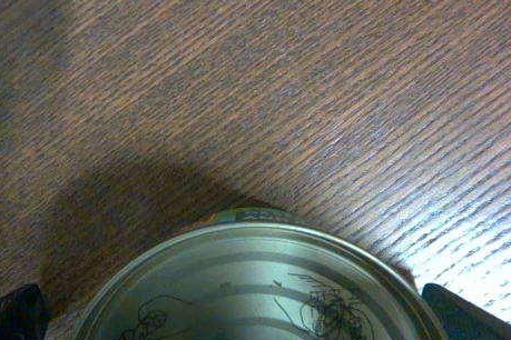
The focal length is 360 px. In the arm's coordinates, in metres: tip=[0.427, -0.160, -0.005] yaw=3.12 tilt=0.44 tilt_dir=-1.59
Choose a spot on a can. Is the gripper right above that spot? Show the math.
Can: pixel (254, 295)
Where the gripper would land: (231, 303)
Gap right in the image: about 0.005 m
Gap up in the image: about 0.011 m
Image right, in the arm's axes = (cos(yaw), sin(yaw)) = (cos(3.12), sin(3.12)) = (-1.000, 0.022)
Image up, in the arm's axes = (-sin(yaw), cos(yaw)) = (-0.022, -1.000)
Move = gap right * image right + gap up * image up = 0.005 * (-1.000, 0.022) + 0.011 * (-0.022, -1.000) = (-0.005, -0.011) m
Target = tip + move = (0.427, -0.160) + (-0.005, -0.011) = (0.422, -0.171) m
Distance to move = sqrt((-0.005)^2 + (-0.011)^2) = 0.012 m
Lined up (within 0.02 m)? 0.012 < 0.02, so yes
